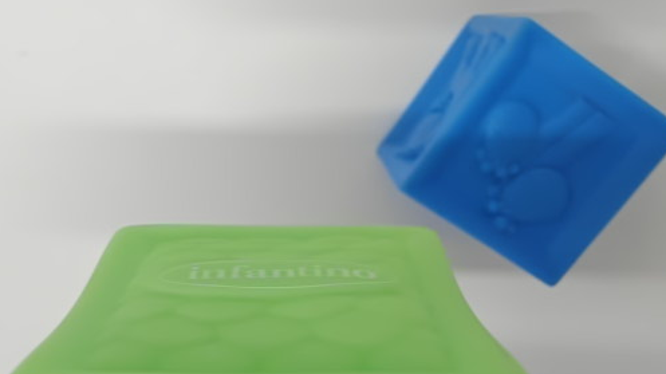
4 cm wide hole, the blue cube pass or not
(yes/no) no
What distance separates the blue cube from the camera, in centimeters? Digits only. 18
